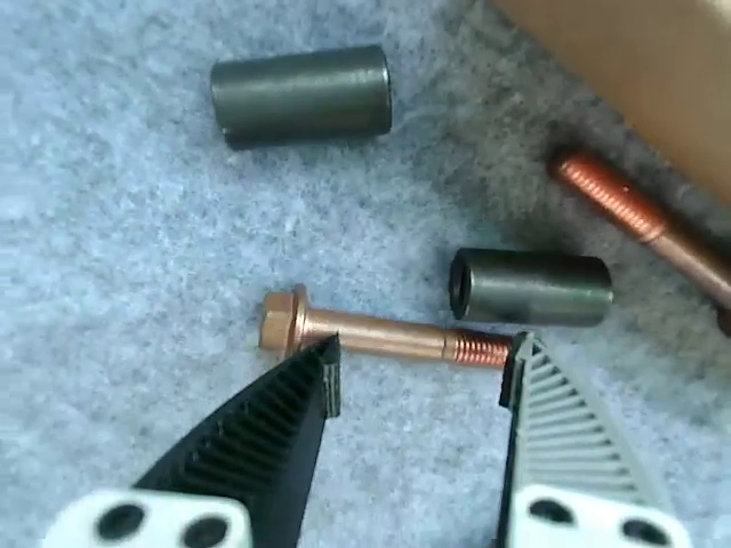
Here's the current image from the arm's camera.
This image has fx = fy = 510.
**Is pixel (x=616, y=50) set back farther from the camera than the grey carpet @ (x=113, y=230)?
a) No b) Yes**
a) No

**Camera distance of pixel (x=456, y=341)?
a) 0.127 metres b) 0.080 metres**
a) 0.127 metres

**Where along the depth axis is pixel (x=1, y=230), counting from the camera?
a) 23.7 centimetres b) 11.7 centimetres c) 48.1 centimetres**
b) 11.7 centimetres

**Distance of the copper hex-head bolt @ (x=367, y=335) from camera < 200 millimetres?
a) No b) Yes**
b) Yes

